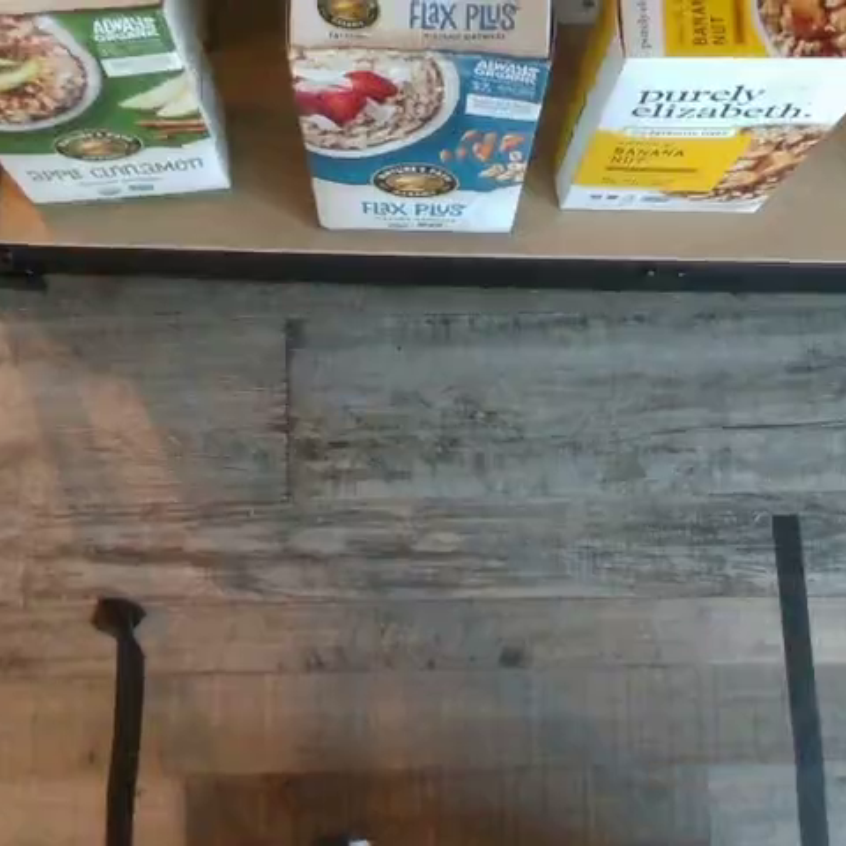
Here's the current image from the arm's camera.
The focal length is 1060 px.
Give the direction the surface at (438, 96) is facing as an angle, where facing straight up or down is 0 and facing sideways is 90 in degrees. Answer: 83
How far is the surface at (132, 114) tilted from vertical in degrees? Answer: 1
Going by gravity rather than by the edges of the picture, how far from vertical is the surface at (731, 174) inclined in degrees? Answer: 0
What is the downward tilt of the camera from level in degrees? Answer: 80
